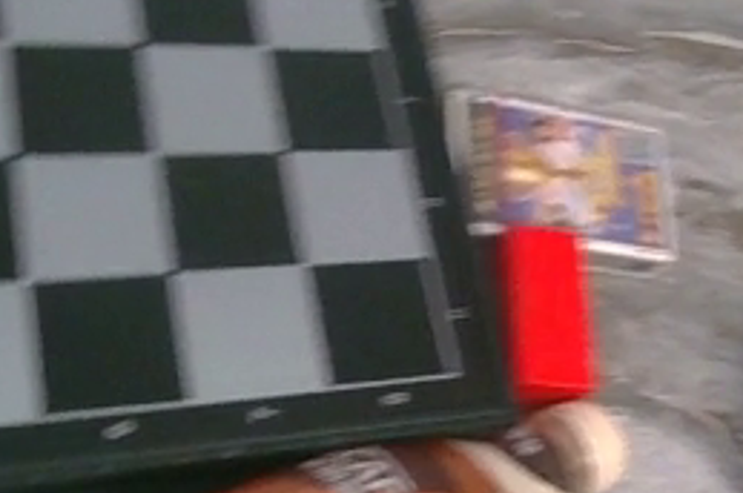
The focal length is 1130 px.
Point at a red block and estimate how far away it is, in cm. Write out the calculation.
Position in the image: (549, 313)
Edges: (531, 224), (563, 399)
Apparent size = sqrt((563 - 531)**2 + (399 - 224)**2) = 178 px
Actual size ~ 6.4 cm
Distance = focal length * actual size / apparent size = 1130 * 6.4 / 178 = 40.6 cm
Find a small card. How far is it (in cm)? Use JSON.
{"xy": [566, 164], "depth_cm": 42.8}
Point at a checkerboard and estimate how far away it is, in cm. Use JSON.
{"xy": [107, 53], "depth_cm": 34.9}
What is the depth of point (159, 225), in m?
0.33
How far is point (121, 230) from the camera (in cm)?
32.8
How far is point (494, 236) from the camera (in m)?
0.40
